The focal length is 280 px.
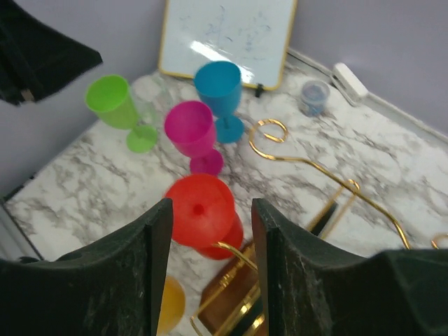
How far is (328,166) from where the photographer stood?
567 mm

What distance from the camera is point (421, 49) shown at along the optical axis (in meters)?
0.49

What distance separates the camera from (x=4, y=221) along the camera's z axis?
0.59 m

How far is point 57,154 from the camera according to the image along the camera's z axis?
2.249 ft

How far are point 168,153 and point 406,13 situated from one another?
51.5 centimetres

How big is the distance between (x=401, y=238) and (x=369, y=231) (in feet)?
0.18

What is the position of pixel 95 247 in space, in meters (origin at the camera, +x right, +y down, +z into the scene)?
(-0.040, 0.024, 0.084)

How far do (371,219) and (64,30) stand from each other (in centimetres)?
69.4

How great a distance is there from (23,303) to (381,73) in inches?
27.03

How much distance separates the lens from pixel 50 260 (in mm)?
549

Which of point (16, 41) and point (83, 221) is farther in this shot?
point (83, 221)

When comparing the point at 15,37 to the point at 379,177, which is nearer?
the point at 15,37

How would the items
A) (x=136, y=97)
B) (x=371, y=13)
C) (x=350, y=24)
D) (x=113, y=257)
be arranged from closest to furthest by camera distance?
(x=113, y=257) → (x=136, y=97) → (x=371, y=13) → (x=350, y=24)

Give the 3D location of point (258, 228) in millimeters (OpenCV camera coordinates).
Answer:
(15, 26, 122)

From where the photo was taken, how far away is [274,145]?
1.965 feet

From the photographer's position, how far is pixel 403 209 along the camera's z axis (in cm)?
51.7

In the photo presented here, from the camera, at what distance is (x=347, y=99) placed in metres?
0.62
